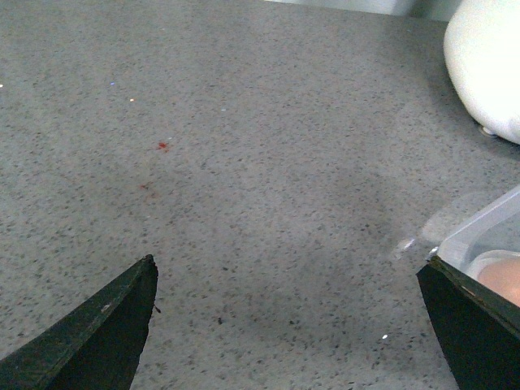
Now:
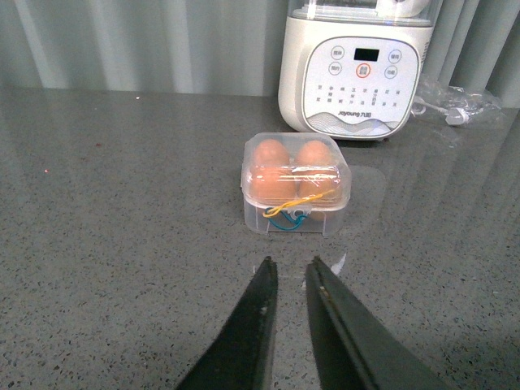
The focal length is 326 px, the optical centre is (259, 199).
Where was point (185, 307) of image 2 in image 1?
out of view
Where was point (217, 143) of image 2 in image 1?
[356, 149]
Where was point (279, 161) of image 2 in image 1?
out of view
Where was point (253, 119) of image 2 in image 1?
[393, 78]
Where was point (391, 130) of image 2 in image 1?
out of view
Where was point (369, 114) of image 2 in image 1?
out of view
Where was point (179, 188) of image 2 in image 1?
[330, 291]
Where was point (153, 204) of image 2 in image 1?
[298, 344]
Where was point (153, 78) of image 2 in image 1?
out of view
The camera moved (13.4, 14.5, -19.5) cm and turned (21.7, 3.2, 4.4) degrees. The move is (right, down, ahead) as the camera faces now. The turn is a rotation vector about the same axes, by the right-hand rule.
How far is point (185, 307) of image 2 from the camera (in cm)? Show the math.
Match in image 1: out of view, so can't triangulate
Depth ≈ 23.4 cm
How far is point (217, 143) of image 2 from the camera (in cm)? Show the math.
Match in image 1: (356, 149)
Lens distortion: small
Corrected for the turn = (356, 149) rotated by (-21.7, -3.2, -4.4) degrees = (338, 267)
Disparity in y = 267 - 143 = 124 px
Pixels from centre = 267 - 199 = 68 px
Depth = (focal length * move down - pixels from centre * move ahead) / disparity = (326 * 14.5 - 68 * (-19.5)) / 124 = (4727 - (-1326)) / 124 = 6053 / 124 = 48.8 cm
